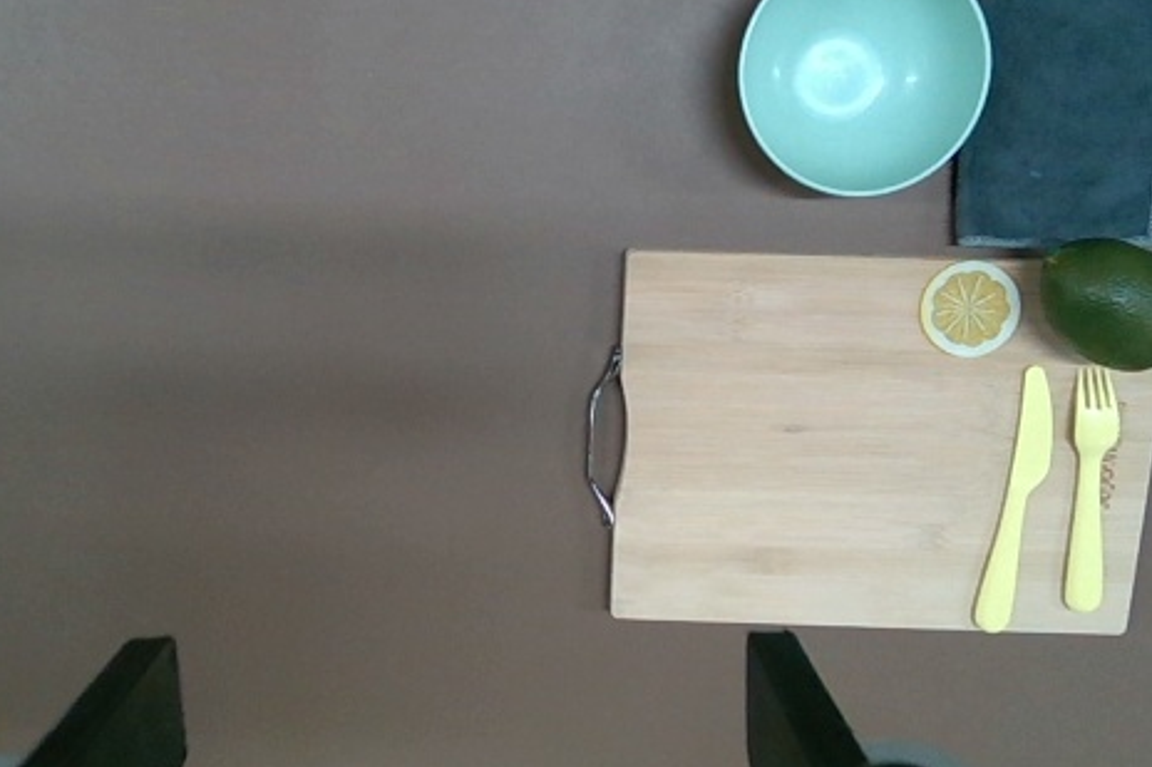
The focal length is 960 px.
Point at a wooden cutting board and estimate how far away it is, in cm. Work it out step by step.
Location: (813, 475)
Endpoints: (883, 627), (894, 260)
Size in pixels = sqrt((894 - 883)^2 + (627 - 260)^2) = 367 px
Physical size ≈ 23.6 cm
Distance from the camera = focal length * physical size / size in pixels = 960 * 23.6 / 367 = 61.7 cm
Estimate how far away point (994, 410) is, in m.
0.582
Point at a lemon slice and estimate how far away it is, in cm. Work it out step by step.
Location: (967, 301)
Endpoints: (922, 309), (1019, 309)
Size in pixels = 1019 - 922 = 97 px
Physical size ≈ 5.8 cm
Distance from the camera = focal length * physical size / size in pixels = 960 * 5.8 / 97 = 57.4 cm
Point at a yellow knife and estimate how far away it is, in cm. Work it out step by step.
Location: (1034, 438)
Endpoints: (991, 632), (1046, 374)
Size in pixels = sqrt((1046 - 991)^2 + (632 - 374)^2) = 264 px
Physical size ≈ 16.8 cm
Distance from the camera = focal length * physical size / size in pixels = 960 * 16.8 / 264 = 61.1 cm
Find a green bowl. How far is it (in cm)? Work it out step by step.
Location: (867, 53)
Endpoints: (741, 68), (989, 68)
Size in pixels = 989 - 741 = 248 px
Physical size ≈ 13.1 cm
Distance from the camera = focal length * physical size / size in pixels = 960 * 13.1 / 248 = 50.7 cm
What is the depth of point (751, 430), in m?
0.589
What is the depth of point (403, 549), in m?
0.616
